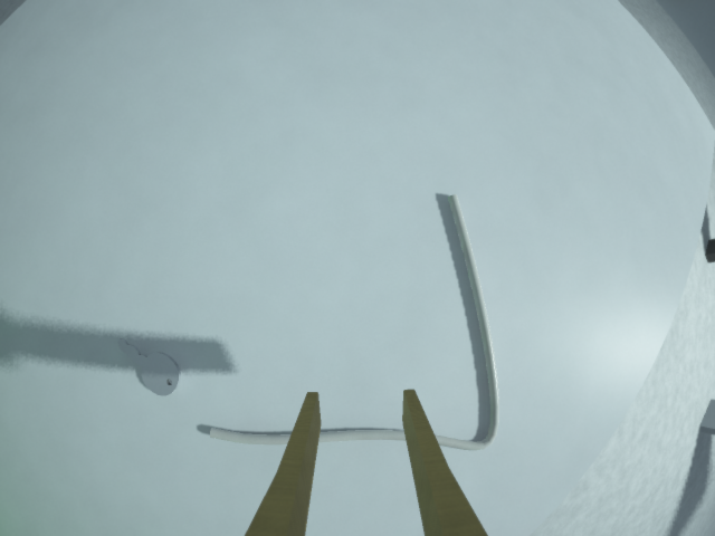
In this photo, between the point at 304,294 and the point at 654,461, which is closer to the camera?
the point at 304,294

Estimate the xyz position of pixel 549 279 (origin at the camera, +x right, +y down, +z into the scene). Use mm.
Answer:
(134, 8, 206)

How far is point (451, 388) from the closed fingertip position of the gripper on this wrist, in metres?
0.08

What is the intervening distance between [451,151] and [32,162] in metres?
0.33

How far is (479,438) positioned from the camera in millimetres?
186

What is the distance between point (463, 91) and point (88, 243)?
28.7 cm

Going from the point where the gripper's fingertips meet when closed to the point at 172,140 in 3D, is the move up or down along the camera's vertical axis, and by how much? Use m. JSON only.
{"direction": "up", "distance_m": 0.144}

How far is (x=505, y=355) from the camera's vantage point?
19.5cm

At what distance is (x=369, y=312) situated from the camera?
0.19m

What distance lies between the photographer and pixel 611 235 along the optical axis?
0.22m

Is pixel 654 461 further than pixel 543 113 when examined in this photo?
Yes

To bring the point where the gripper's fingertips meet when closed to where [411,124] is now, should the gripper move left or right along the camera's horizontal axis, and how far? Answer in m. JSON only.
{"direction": "right", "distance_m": 0.035}

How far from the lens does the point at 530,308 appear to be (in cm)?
20.1

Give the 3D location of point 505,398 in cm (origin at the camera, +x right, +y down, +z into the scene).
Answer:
(9.8, 8.6, 19.2)

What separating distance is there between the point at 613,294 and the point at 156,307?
332 mm

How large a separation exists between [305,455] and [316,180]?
151 mm

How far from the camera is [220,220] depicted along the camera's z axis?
18.3 cm

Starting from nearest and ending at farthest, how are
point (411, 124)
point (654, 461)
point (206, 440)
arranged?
point (206, 440) → point (411, 124) → point (654, 461)

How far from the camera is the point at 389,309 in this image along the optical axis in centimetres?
18.9

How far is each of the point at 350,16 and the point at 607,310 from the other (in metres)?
0.31

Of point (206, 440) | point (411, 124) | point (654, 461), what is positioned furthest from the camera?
point (654, 461)

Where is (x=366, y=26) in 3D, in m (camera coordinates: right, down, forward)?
(0.008, -0.192, 0.214)

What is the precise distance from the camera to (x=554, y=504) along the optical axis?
0.613 feet

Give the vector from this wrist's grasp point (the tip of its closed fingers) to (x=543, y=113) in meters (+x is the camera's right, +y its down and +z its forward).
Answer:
(0.153, -0.188, 0.093)

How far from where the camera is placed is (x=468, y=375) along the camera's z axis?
190 millimetres

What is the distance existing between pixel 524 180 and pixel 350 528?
26.8 cm
